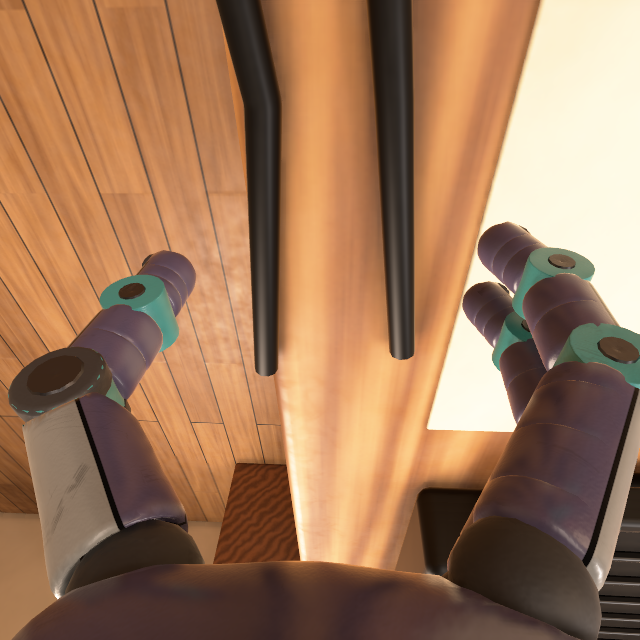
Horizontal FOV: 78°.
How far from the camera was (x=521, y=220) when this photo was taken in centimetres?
21.9

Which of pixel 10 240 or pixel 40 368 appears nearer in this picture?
pixel 40 368

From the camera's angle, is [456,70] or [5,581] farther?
[5,581]

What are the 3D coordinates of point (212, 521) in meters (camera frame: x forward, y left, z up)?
(2.326, 0.631, -1.182)

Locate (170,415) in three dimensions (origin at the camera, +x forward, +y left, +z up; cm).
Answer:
(164.4, 62.0, -39.6)

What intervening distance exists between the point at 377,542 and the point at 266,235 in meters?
0.480

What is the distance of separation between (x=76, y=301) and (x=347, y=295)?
127.4 centimetres

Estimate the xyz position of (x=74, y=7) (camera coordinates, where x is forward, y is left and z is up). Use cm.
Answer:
(76.7, 47.5, 60.5)

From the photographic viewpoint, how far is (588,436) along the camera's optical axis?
54 millimetres

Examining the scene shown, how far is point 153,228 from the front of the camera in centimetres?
107.5

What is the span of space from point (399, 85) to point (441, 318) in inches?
5.99

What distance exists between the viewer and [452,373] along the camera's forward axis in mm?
302

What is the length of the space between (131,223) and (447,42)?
1068 mm

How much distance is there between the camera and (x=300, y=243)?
0.787 feet

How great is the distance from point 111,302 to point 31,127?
44.07 inches

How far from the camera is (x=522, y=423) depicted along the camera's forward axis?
62 millimetres

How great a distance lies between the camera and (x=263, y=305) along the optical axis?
250mm

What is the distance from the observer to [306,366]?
31.2 cm

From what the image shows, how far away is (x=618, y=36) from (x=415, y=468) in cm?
36.1

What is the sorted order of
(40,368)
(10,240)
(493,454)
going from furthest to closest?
(10,240) → (493,454) → (40,368)

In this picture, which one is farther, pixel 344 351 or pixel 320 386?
pixel 320 386

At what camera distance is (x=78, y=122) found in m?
0.906

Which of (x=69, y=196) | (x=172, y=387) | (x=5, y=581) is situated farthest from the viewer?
(x=5, y=581)
